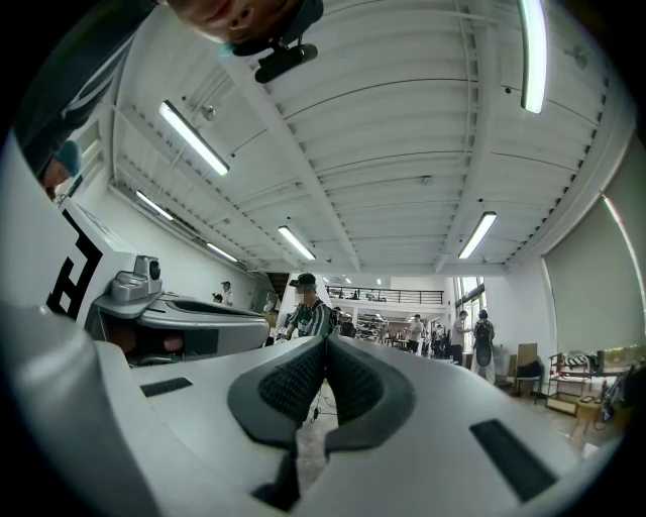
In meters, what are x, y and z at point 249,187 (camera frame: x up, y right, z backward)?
(1.253, -1.361, -2.437)

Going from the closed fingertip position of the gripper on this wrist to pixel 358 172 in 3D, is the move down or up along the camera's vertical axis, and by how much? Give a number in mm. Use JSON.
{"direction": "up", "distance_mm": 1196}

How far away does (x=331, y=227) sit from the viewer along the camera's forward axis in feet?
9.419

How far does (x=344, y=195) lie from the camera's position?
229.3cm

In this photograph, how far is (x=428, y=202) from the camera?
79.71 inches

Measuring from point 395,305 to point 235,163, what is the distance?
6697 mm

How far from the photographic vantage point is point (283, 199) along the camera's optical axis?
261.3cm

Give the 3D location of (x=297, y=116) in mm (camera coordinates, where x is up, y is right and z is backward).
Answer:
(1576, -318, -1339)

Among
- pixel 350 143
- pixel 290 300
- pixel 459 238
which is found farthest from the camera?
pixel 290 300

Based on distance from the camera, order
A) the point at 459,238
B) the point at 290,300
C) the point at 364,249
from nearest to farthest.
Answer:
the point at 459,238 < the point at 364,249 < the point at 290,300

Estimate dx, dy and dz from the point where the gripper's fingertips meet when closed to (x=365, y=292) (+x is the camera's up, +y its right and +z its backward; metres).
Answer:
(-1.471, 1.743, -6.270)

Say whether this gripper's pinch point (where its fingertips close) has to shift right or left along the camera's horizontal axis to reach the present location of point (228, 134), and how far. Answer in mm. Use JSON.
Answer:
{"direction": "left", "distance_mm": 1320}

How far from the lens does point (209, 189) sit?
98.91 inches

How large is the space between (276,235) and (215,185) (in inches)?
72.72

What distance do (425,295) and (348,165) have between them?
6.265m

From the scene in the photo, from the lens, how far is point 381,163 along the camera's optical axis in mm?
1684

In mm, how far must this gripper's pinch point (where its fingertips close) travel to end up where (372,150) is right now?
2061

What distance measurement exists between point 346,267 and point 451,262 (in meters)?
2.935

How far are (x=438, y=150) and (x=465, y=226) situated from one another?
1.670m

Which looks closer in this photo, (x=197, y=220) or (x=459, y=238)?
(x=459, y=238)

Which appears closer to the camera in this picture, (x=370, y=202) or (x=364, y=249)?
(x=370, y=202)

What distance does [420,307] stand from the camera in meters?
5.591

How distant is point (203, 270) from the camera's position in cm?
470.4

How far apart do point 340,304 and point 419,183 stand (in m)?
5.604

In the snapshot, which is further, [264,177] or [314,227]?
[314,227]

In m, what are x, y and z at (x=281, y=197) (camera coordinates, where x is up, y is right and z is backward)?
(1.067, -0.796, -2.567)

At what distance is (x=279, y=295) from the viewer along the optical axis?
568.3 cm
